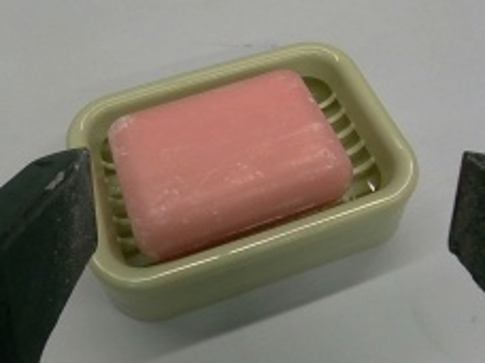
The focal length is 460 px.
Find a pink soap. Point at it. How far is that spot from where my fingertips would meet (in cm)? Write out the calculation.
Where the fingertips would meet: at (267, 179), depth ~ 11.4 cm
Pink soap: at (232, 160), depth ~ 15.6 cm
Forward = object depth - fingertip depth = 15.6 - 11.4 = 4.2 cm
Right of the fingertips ~ -0.8 cm
Down from the fingertips ~ -0.4 cm
Straight-line distance = sqrt(forward**2 + right**2 + down**2) = sqrt(4.2**2 + (-0.8)**2 + (-0.4)**2) = 4.3 cm
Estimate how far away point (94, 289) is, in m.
0.18
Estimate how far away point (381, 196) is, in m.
0.16
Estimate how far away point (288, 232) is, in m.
0.15
